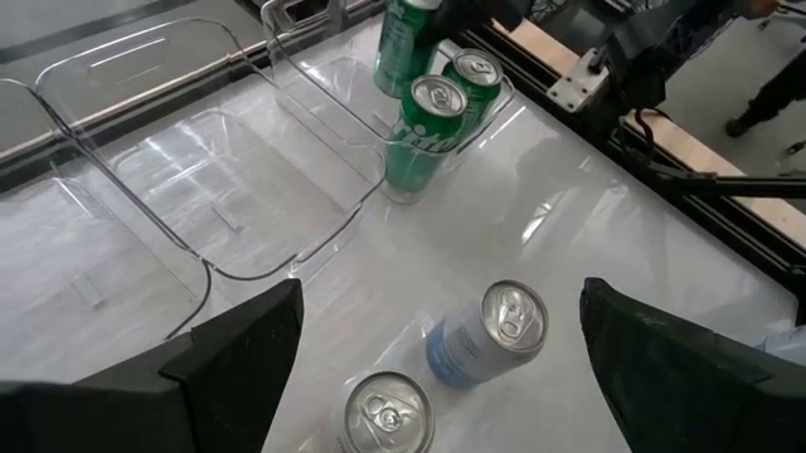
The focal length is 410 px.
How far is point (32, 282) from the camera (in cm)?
34.0
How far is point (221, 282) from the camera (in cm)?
37.8
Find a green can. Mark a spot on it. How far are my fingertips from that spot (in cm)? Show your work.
Where the fingertips would meet: pixel (443, 301), depth ≈ 11.0 cm
Green can: pixel (404, 61), depth ≈ 42.6 cm
Ahead = object depth − fingertip depth = 42.6 − 11.0 = 31.6 cm
Right of the fingertips ≈ -1.1 cm
Down from the fingertips ≈ -19.6 cm
Distance = √(ahead² + right² + down²) = √(31.6² + (-1.1)² + (-19.6)²) = 37.2 cm
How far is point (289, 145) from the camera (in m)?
0.474
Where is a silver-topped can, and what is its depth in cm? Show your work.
Location: (485, 340)
Edge pixels: (469, 309), (509, 369)
Size in the image = √((509 − 469)² + (369 − 309)²) = 72 px
Physical size ≈ 5.2 cm
Depth = focal length × physical size ÷ size in the image = 410 × 5.2 ÷ 72 = 29.6 cm
